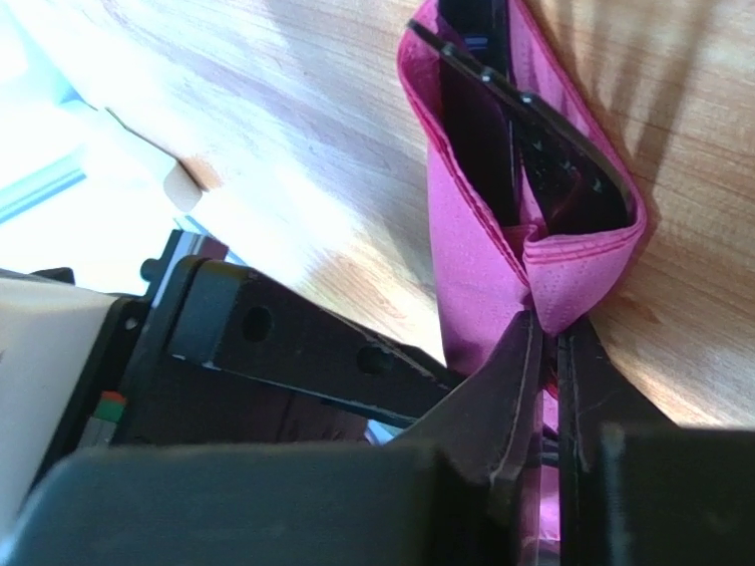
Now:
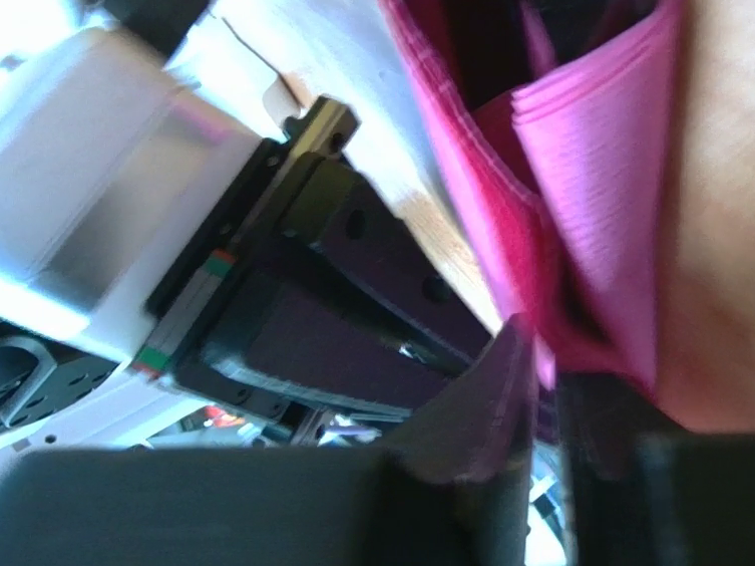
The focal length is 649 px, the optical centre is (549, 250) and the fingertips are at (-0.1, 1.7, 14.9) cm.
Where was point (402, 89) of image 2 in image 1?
[336, 160]
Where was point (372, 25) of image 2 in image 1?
[297, 108]
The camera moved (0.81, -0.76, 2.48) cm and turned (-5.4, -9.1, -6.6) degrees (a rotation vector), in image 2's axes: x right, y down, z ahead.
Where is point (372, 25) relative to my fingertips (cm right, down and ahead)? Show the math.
Same point in image 1: (297, 108)
Lens distortion: small
Without the rotation = (297, 108) rotated by (5.4, 9.1, 6.6) degrees = (425, 28)
Parallax in x = 425 - 372 = 53 px
Pixels from centre = 425 - 549 = -124 px
Depth = (focal length · move right - pixels from centre · move ahead) / parallax = (649 · 0.81 - (-124) · 2.48) / 53 = (525.69 - (-307.52)) / 53 = 833.21 / 53 = 15.7 cm
Right of the camera = (x - centre x) · depth / focal length = (372 - 549) · 15.7 / 649 = -4.3 cm
Down from the camera = (y - centre y) · depth / focal length = (25 - 250) · 15.7 / 649 = -5.4 cm
From the fingertips = (right, down, depth) - fingertips = (-4.3, -5.4, 15.7) - (-0.1, 1.7, 14.9) = (-4.2, -7.1, 0.8) cm
Between the fingers? no
